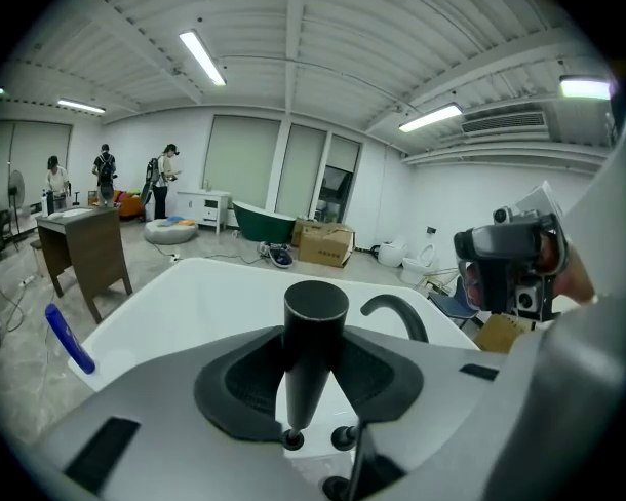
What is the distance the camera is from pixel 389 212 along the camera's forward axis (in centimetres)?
368.9

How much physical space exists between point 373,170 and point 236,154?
310.3 centimetres

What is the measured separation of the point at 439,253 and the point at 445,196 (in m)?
1.170

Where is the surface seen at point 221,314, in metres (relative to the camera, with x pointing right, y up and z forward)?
(-0.515, -0.364, 0.751)

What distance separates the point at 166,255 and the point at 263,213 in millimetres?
1749

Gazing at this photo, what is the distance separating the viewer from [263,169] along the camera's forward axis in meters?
3.033

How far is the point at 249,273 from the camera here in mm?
766

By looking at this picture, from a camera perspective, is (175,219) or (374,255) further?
(374,255)

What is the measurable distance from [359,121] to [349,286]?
353.4cm

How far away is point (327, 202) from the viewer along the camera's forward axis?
3.636 m

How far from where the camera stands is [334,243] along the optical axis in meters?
2.434

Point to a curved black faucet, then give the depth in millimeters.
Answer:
(402, 307), 211 millimeters

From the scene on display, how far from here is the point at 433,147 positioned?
258.4 centimetres

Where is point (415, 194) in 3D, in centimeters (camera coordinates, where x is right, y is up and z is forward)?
(255.9, 139.8, 338.1)

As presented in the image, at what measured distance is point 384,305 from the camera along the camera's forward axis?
259mm

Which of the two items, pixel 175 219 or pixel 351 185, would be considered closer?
pixel 175 219

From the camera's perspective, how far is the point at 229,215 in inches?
123.57

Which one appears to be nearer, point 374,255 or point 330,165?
point 330,165
